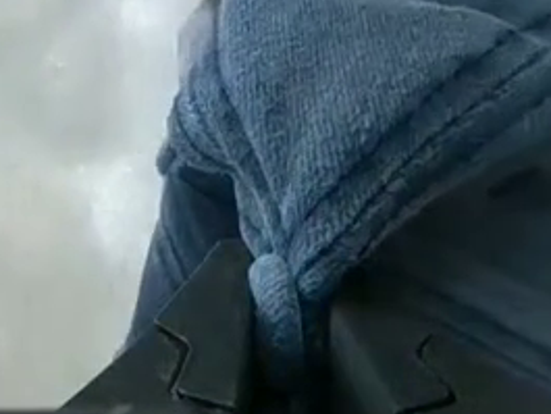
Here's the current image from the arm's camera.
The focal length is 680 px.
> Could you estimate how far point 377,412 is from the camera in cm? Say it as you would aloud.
Seven centimetres
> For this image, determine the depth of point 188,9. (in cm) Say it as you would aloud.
One hundred fifty-three centimetres
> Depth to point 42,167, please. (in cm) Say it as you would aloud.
One hundred fifty-eight centimetres
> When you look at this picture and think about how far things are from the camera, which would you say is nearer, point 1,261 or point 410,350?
Point 410,350
